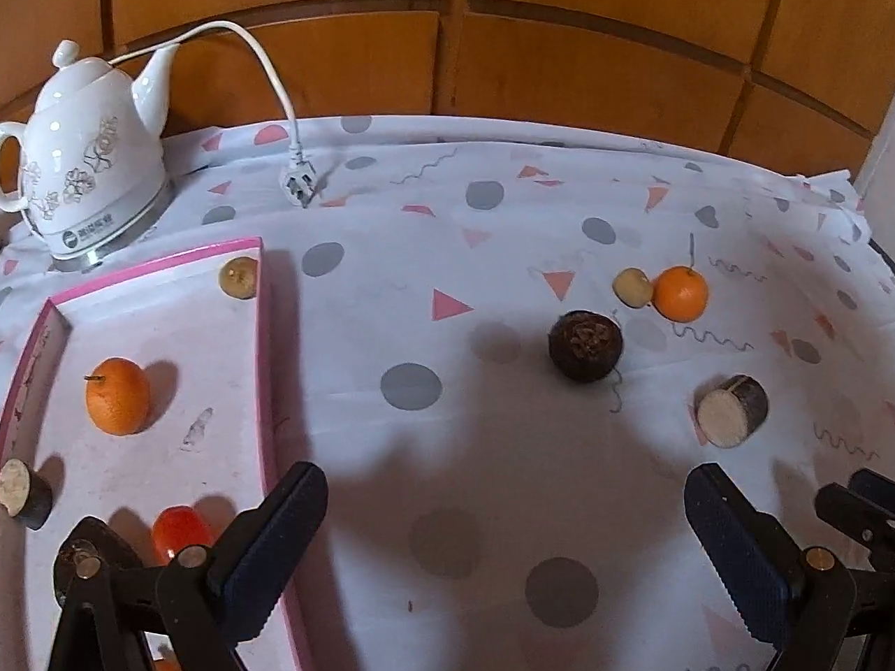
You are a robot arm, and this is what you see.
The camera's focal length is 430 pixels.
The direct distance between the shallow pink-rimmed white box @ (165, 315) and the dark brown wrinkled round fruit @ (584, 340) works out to 261 mm.
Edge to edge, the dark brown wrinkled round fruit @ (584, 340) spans 41 mm.
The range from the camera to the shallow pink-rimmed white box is 211 mm.
